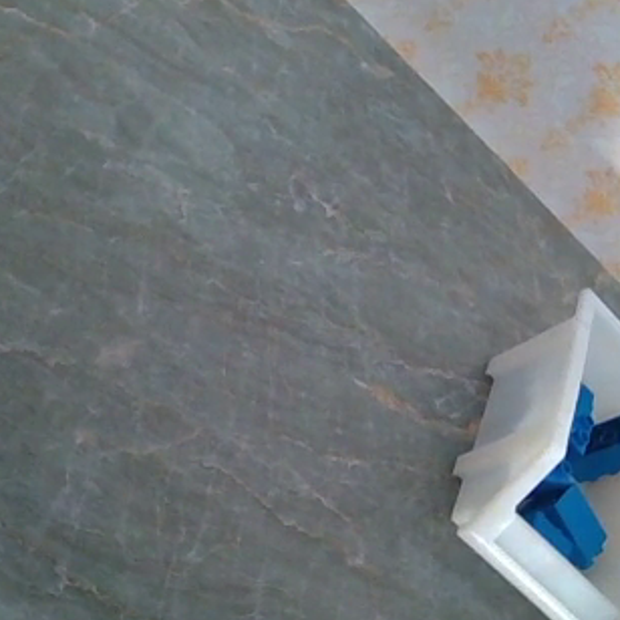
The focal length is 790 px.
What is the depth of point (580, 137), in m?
0.67
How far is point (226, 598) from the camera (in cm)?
34.1
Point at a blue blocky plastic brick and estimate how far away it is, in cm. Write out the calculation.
Position in the image: (618, 441)
Endpoints: (600, 424), (615, 474)
Apparent size = √((615 − 600)² + (474 − 424)²) = 52 px
Actual size ≈ 3.4 cm
Distance from the camera = focal length × actual size / apparent size = 790 × 3.4 / 52 = 51.7 cm
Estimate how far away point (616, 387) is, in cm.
52.3
